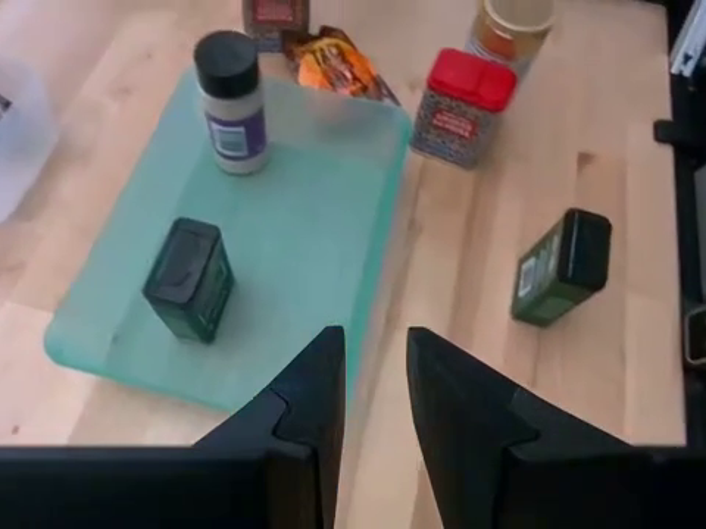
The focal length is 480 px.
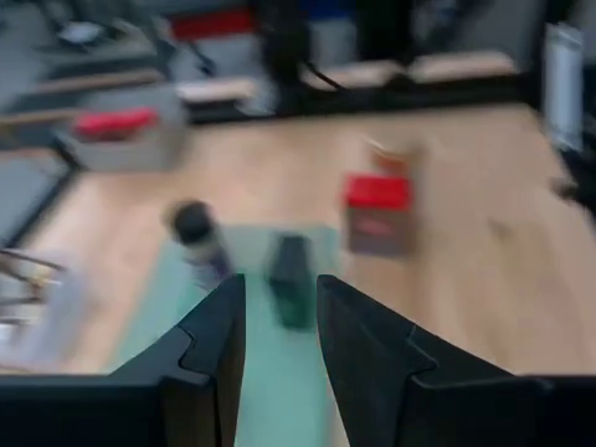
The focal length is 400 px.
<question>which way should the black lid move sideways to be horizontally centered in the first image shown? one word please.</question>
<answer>right</answer>
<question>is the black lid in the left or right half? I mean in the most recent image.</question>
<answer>left</answer>
